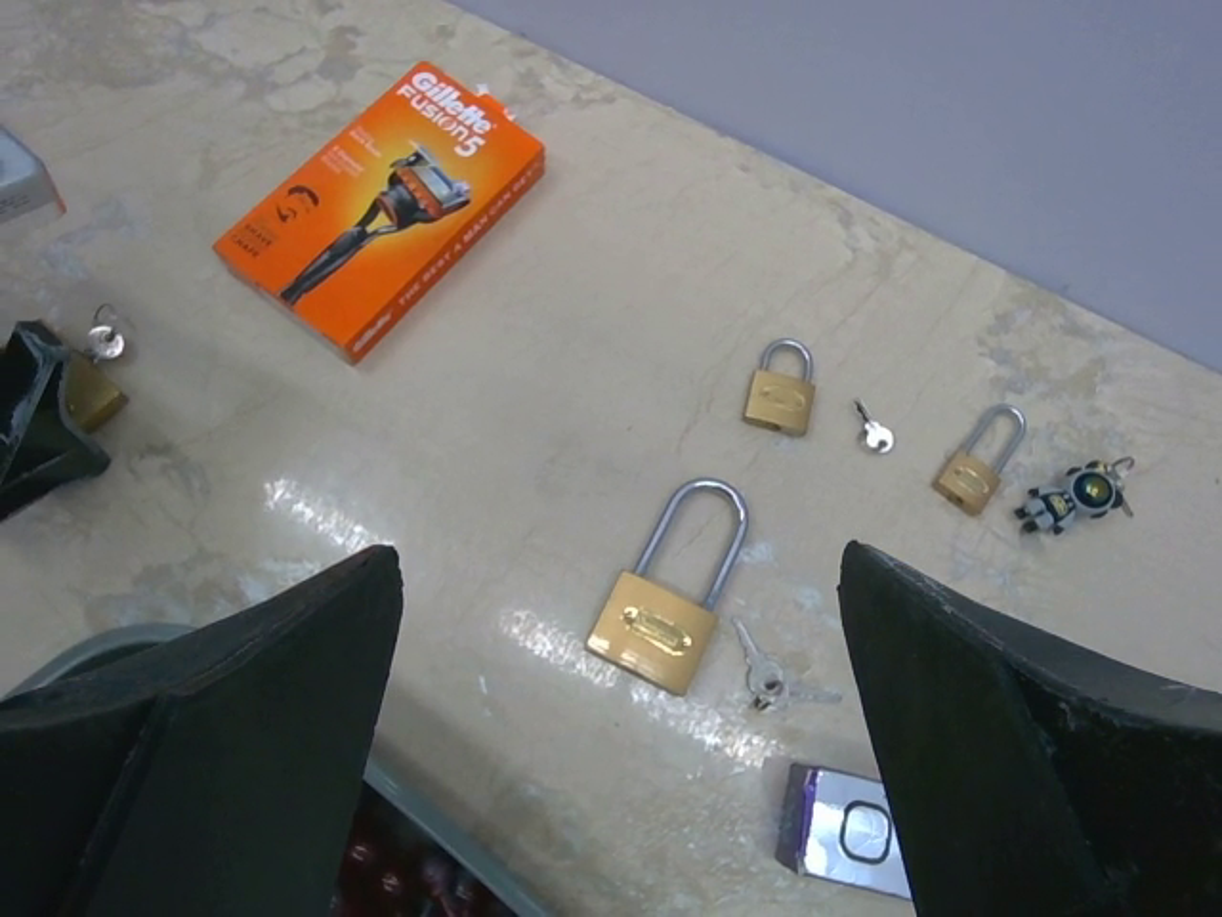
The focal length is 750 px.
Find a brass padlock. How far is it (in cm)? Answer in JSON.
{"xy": [652, 631], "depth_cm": 38.6}
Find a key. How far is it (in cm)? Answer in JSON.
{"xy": [875, 438], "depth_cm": 43.8}
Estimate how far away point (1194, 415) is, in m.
0.47
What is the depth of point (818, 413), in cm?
44.2
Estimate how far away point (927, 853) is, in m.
0.11
